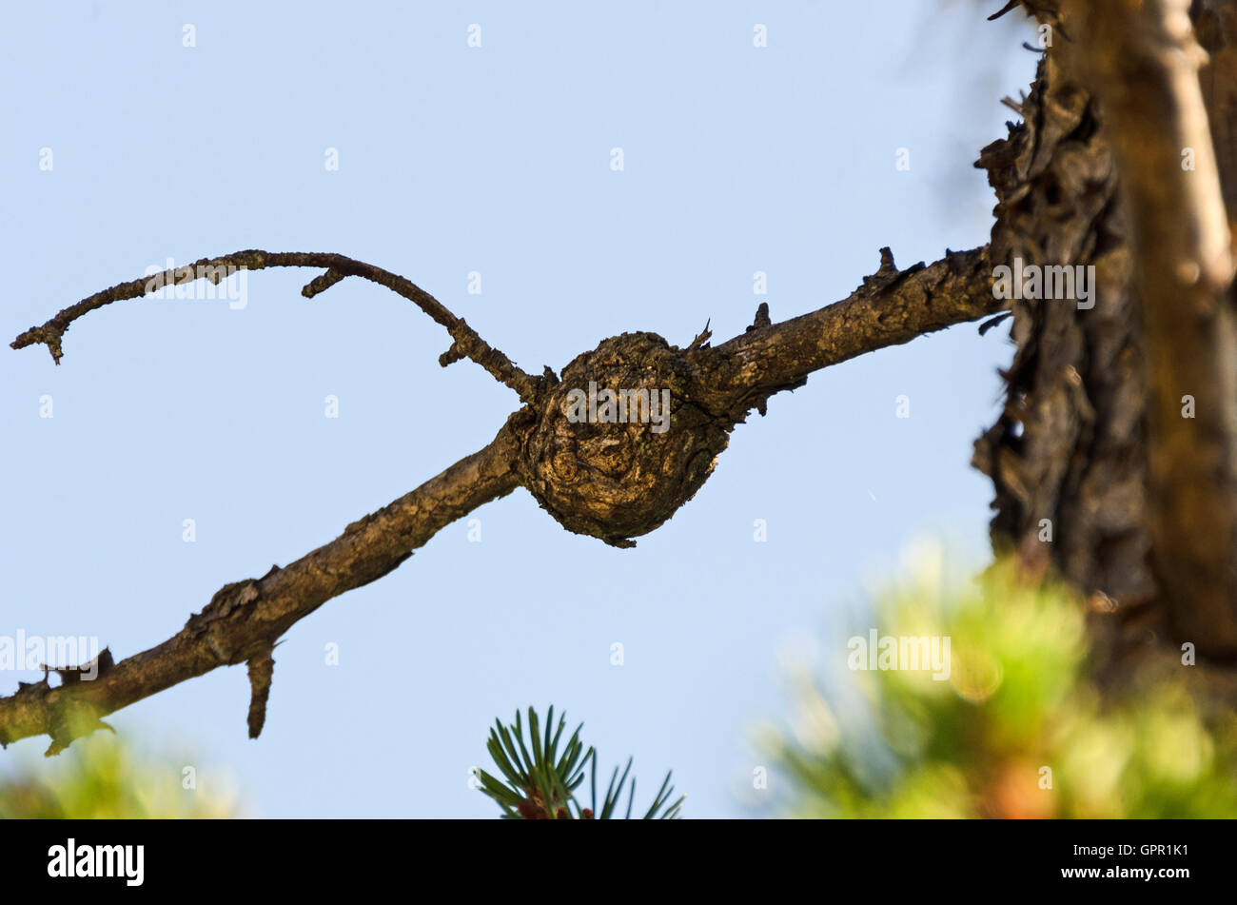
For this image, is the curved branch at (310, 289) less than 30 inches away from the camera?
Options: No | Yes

Yes

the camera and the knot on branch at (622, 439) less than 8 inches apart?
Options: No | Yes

No

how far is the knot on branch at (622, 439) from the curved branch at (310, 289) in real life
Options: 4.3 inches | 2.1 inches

4.3 inches

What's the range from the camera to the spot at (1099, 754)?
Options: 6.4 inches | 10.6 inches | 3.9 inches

10.6 inches

